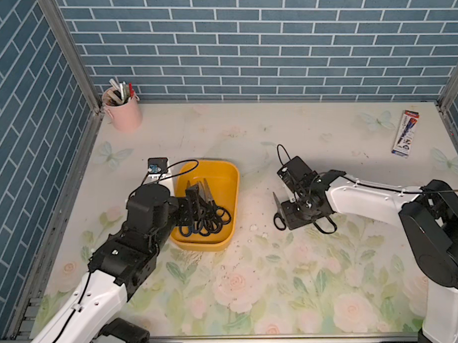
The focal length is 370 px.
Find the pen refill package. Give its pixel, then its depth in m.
(402, 146), 1.104 m
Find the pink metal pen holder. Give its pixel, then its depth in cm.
(129, 117), 110.2 cm
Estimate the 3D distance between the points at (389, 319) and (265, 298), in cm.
27.8
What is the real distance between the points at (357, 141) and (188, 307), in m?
0.670
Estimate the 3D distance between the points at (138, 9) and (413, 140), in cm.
89.5
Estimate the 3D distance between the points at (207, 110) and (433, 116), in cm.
75.3
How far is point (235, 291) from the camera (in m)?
0.847
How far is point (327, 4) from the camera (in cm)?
99.2
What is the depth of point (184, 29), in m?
1.054
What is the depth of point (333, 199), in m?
0.677
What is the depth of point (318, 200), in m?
0.708
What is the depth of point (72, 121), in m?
1.130
